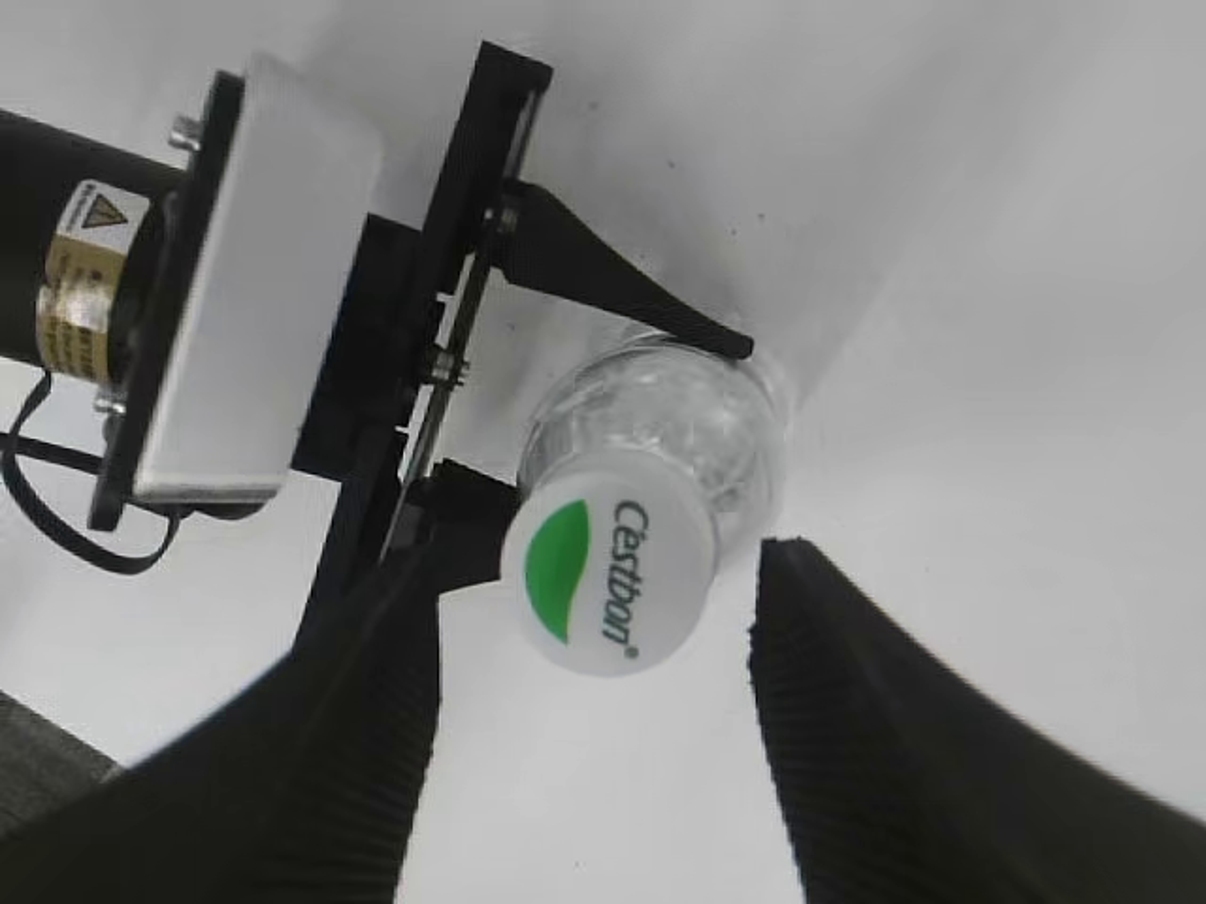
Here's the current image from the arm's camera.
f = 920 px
[INFO] the white cap at (609,554) camera range: 13.2 cm
[INFO] the white cap at (609,554)_width: 3.1 cm
